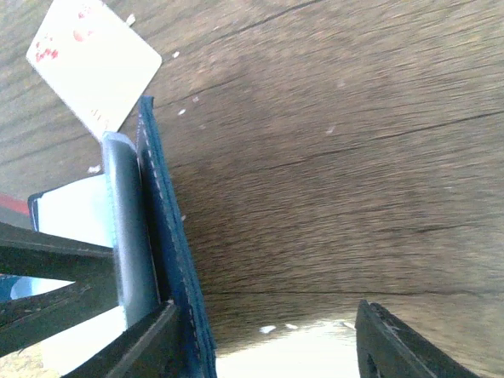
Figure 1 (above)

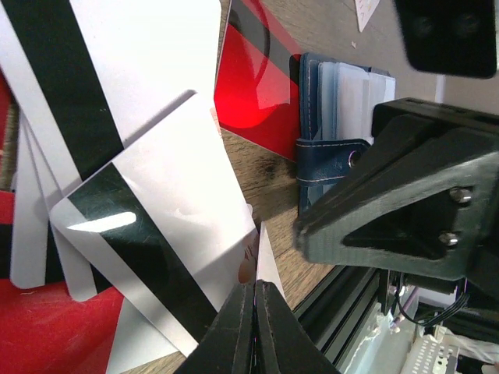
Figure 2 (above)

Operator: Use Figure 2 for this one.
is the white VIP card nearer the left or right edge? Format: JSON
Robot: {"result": "left"}
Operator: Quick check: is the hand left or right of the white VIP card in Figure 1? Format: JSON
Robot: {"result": "right"}
